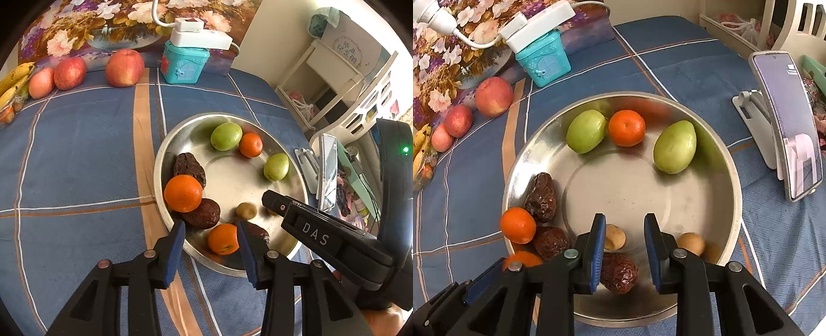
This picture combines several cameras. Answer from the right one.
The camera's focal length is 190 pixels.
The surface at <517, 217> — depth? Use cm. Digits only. 14.2
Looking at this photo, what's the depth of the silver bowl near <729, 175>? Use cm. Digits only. 13.8
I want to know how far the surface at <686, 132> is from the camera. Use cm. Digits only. 15.7
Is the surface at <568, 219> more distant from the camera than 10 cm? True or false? true
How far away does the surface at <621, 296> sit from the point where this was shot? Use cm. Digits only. 13.6
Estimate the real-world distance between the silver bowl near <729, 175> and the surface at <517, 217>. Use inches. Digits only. 7.4
